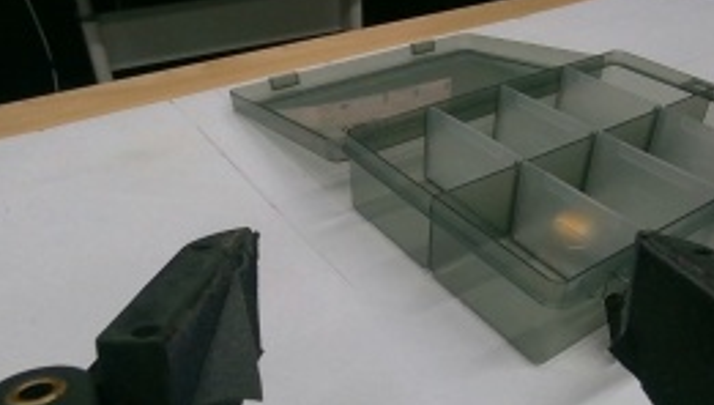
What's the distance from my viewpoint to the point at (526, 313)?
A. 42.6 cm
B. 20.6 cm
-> B.
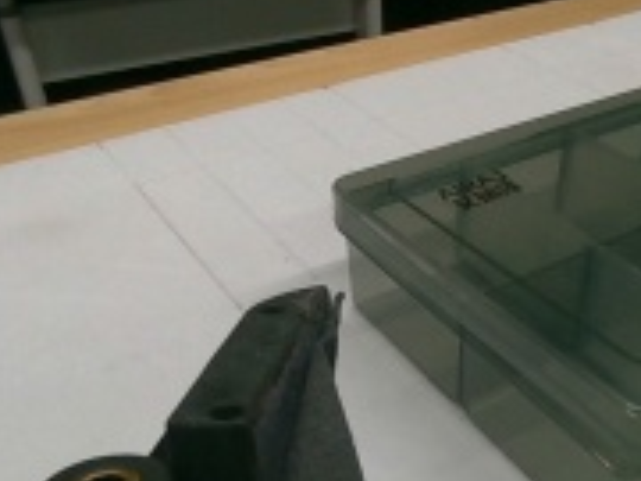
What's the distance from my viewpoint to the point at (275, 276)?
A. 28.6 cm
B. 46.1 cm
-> A.
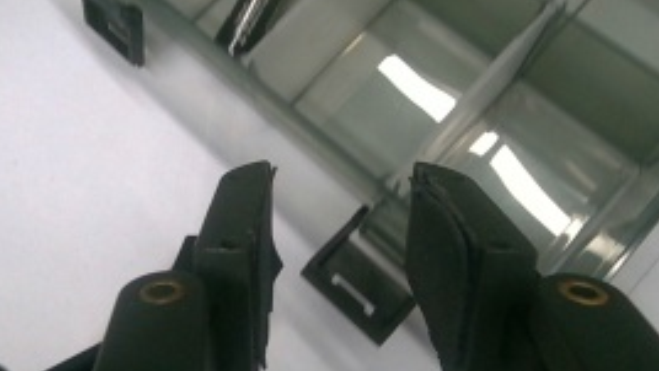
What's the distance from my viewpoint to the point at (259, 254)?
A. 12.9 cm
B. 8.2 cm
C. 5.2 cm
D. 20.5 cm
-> B.
